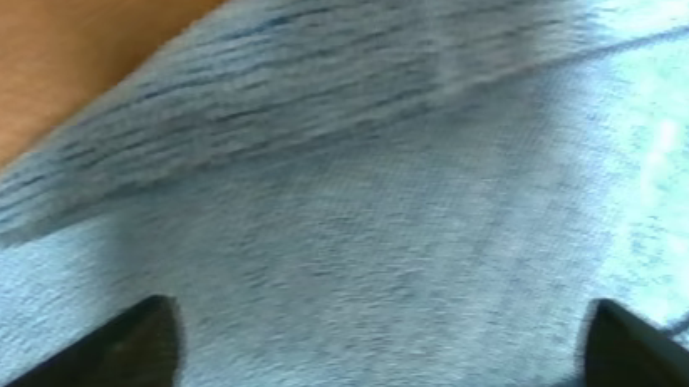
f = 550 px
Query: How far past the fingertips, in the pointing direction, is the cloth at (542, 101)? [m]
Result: It's 0.075 meters.
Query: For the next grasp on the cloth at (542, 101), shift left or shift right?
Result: Should be right.
